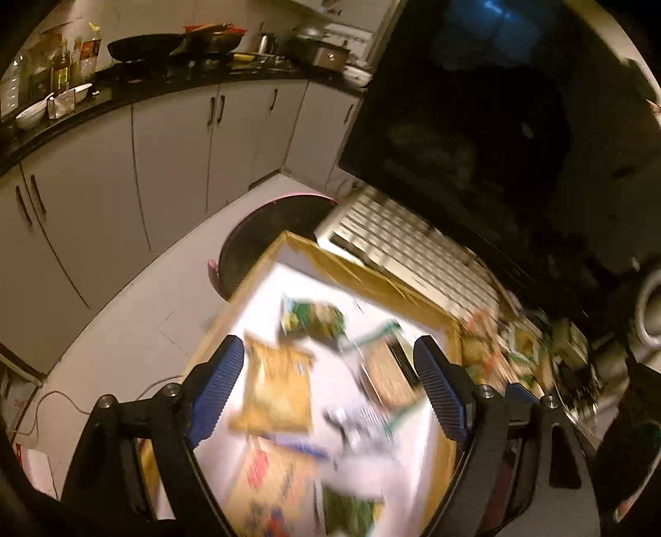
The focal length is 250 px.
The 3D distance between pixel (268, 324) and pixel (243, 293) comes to 36 mm.
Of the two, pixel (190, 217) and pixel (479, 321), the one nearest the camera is pixel (479, 321).
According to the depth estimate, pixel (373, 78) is 258 mm from the camera.
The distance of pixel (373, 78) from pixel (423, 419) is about 408 mm.
